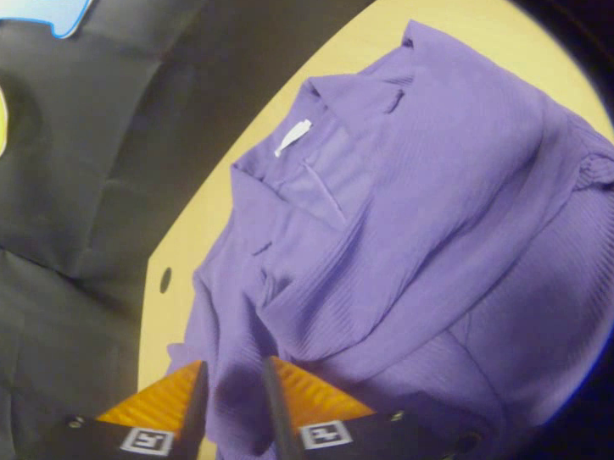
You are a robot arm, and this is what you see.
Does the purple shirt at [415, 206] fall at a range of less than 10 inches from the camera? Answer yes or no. yes
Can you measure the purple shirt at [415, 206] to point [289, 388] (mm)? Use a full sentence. The estimated distance from point [289, 388] to the purple shirt at [415, 206] is 116 millimetres.
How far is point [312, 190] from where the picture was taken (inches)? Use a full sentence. The estimated depth of point [312, 190] from the camera is 9.2 inches.
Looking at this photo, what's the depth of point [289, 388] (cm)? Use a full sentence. Point [289, 388] has a depth from the camera of 10.1 centimetres.
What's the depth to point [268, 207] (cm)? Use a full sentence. The z-distance from the camera to point [268, 207] is 25.0 centimetres.
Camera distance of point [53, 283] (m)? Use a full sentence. Point [53, 283] sits 0.492 metres from the camera.
